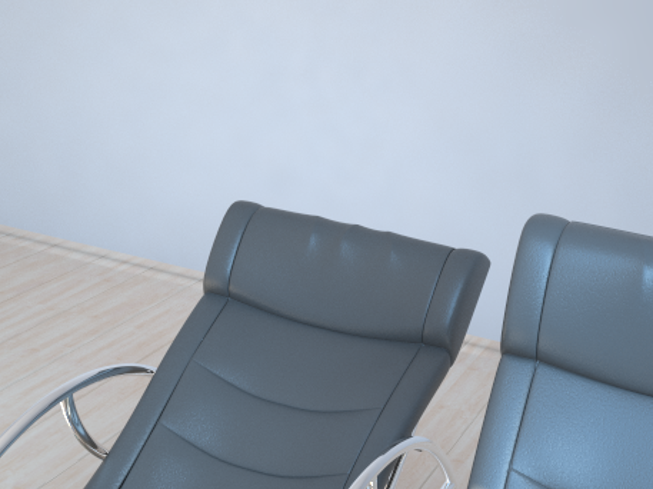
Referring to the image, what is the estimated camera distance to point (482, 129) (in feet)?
16.5

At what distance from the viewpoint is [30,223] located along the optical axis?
602 centimetres

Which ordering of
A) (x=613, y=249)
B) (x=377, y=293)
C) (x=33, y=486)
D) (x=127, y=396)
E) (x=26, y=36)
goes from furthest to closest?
(x=26, y=36), (x=127, y=396), (x=33, y=486), (x=377, y=293), (x=613, y=249)

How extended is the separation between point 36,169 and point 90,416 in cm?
189

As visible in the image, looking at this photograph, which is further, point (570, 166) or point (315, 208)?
point (315, 208)

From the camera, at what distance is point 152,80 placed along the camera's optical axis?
557 centimetres

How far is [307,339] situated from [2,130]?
9.98ft

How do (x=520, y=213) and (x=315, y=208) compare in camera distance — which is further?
(x=315, y=208)

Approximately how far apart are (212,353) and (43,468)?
3.17 feet

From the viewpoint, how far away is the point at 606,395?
253 cm

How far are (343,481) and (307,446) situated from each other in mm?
153

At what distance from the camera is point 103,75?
5.66 metres

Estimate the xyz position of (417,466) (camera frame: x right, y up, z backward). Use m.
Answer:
(0.30, -0.74, -4.20)

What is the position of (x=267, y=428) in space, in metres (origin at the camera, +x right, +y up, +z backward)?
(-0.14, -0.46, -3.18)

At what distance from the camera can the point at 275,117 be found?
5.38 m

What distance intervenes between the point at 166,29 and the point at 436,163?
4.29ft

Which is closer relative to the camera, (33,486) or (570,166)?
(33,486)

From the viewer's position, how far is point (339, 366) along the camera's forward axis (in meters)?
3.28

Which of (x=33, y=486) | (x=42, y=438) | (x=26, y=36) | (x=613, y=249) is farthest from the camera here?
(x=26, y=36)

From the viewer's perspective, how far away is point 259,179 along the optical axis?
5482 mm

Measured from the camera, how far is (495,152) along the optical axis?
5028 mm

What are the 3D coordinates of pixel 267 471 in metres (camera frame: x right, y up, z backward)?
(-0.14, -0.55, -3.12)

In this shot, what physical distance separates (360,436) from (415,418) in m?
0.15
